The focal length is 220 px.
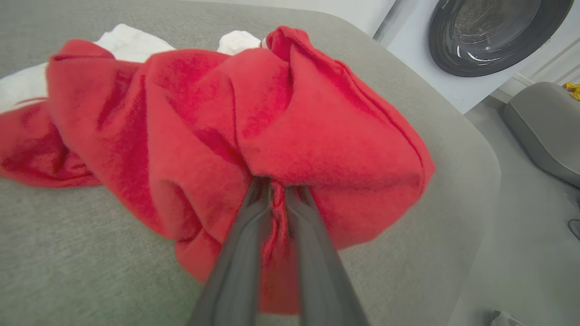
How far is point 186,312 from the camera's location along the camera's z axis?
11.1cm

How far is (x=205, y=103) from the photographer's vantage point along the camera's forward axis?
4.40 inches

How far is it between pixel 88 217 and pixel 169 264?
0.051m

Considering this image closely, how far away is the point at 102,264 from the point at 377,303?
0.565ft

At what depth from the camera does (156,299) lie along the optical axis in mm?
109

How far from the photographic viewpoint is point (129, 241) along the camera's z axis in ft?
0.385

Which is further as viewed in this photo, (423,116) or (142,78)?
(423,116)

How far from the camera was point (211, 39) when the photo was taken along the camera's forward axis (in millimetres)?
261

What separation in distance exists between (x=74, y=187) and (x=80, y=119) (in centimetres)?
5.1

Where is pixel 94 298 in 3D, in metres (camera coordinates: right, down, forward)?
(-0.093, 0.068, 0.100)

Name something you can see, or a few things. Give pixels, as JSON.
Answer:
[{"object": "shirt", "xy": [294, 113]}]

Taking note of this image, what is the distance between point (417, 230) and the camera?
20.8 cm

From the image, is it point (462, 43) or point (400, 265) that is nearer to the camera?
point (400, 265)

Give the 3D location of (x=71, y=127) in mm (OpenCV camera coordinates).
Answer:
(-97, -12, 95)

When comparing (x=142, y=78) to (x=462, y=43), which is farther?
(x=462, y=43)

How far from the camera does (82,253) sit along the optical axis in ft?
0.350

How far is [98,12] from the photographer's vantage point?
232 mm

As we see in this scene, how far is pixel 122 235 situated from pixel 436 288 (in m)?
0.234
